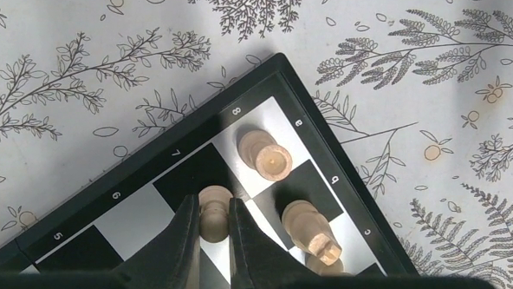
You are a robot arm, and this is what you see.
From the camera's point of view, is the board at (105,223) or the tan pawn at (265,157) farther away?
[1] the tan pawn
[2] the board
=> [2] the board
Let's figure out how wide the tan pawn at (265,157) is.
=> 1.2 cm.
